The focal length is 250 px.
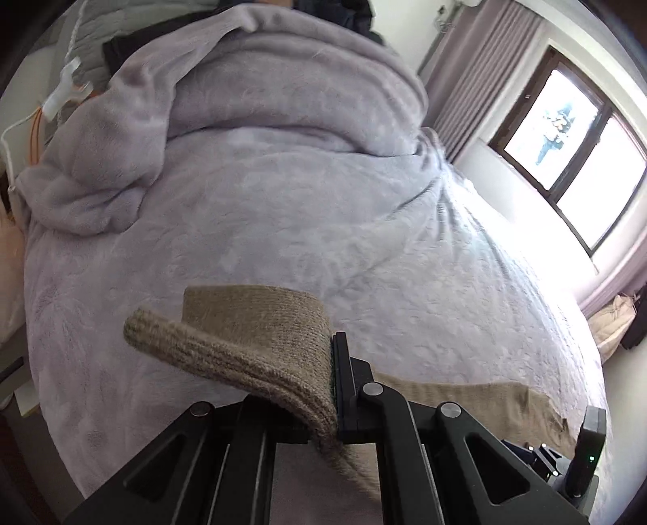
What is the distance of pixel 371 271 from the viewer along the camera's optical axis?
0.307m

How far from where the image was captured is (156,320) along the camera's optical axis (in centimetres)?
6.0

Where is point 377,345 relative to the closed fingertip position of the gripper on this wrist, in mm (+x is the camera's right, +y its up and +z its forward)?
(52, -34, 108)

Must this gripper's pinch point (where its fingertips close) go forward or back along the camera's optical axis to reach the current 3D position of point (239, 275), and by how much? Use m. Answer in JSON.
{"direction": "forward", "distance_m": 0.048}

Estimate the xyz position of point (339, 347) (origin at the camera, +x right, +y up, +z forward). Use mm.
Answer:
(6, -31, 105)

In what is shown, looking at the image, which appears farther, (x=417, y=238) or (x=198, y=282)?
(x=417, y=238)

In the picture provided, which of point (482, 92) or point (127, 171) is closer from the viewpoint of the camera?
point (127, 171)

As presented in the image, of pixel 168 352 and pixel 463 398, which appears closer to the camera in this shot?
pixel 168 352

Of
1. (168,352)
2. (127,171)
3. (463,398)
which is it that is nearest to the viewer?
(168,352)

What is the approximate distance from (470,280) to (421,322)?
0.819 feet

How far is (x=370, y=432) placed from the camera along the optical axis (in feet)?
0.211

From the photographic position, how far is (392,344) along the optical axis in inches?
9.72

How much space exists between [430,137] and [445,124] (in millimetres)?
699

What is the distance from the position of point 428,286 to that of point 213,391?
1.029ft

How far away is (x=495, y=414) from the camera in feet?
0.752

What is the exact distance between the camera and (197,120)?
219mm

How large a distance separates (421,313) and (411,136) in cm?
50.5

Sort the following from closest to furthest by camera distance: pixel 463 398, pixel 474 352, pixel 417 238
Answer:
pixel 463 398 → pixel 474 352 → pixel 417 238

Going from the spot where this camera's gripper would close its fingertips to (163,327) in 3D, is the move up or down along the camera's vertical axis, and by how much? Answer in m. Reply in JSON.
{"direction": "up", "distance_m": 0.020}

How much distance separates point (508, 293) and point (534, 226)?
148.2 centimetres

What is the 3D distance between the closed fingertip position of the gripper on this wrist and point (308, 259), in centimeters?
10.3

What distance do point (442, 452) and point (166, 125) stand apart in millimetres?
312

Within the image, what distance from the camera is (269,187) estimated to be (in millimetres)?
224

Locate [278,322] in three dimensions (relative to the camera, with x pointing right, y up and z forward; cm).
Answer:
(-1.7, -1.7, 8.7)

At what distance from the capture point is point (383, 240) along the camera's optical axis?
335 millimetres

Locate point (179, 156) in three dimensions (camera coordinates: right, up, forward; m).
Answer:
(-0.152, 0.124, 0.207)

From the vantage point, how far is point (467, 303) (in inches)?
15.08
